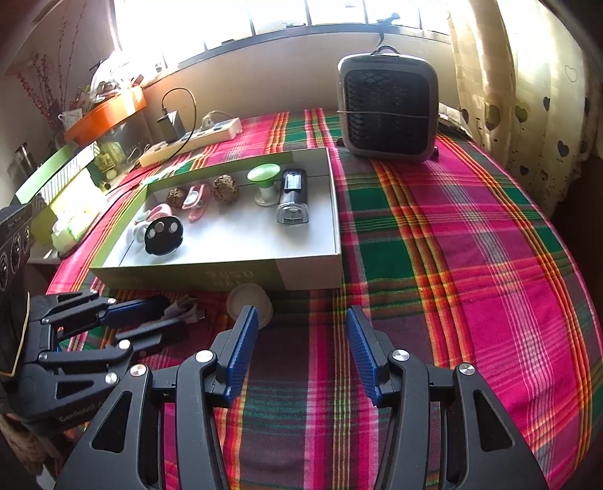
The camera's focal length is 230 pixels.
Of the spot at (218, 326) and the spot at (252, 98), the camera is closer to the spot at (218, 326).
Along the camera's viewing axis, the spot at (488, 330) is 110 mm out.
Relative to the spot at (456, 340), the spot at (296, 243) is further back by 73 mm.
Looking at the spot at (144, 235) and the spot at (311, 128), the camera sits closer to the spot at (144, 235).
